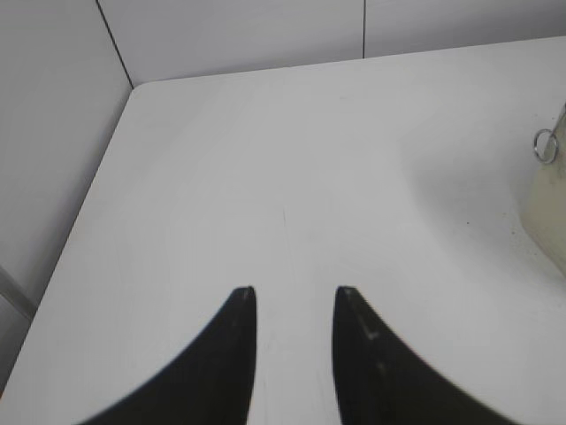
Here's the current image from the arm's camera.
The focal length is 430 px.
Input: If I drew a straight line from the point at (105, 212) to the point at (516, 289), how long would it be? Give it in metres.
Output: 0.454 metres
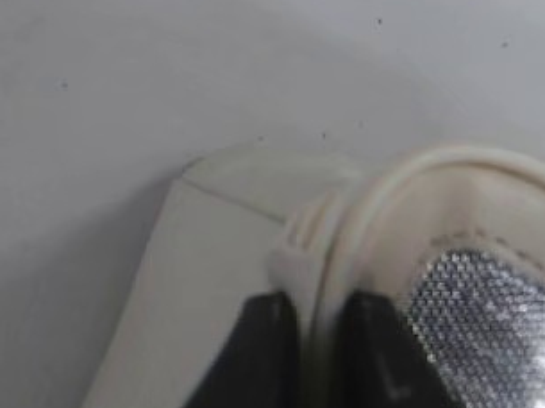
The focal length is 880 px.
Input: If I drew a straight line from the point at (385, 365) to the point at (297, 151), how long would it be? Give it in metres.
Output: 0.185 metres
